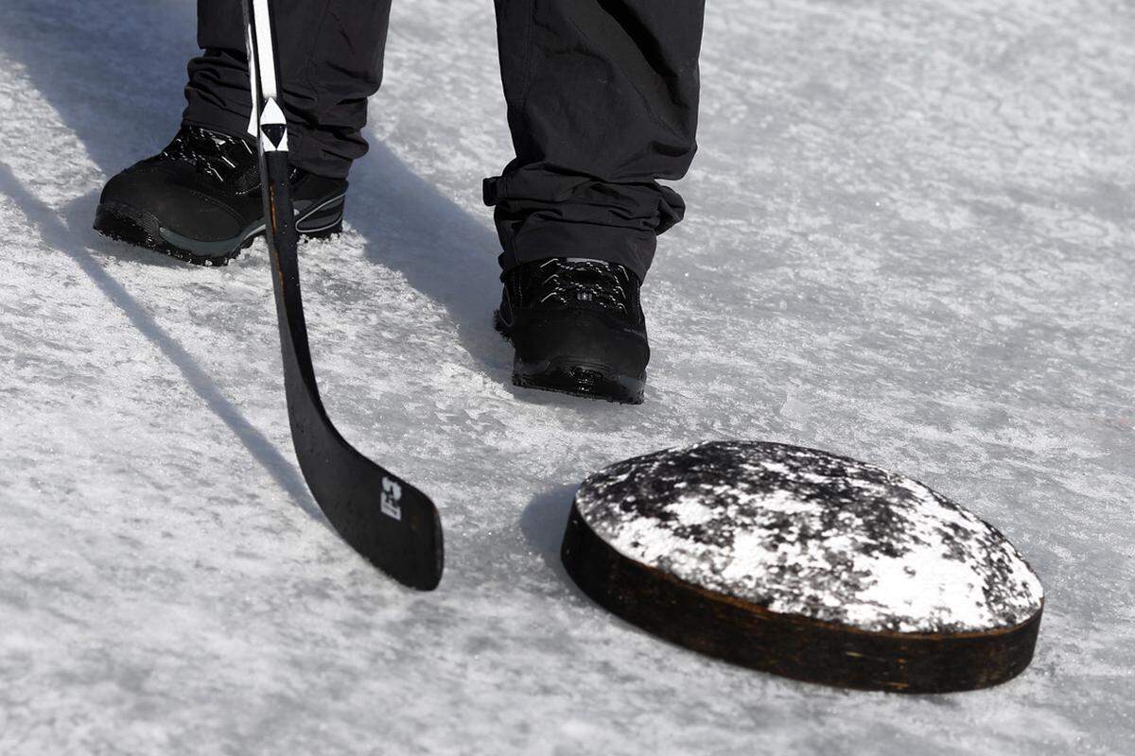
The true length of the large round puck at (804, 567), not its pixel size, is 0.37m.
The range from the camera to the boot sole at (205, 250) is 2.10m.
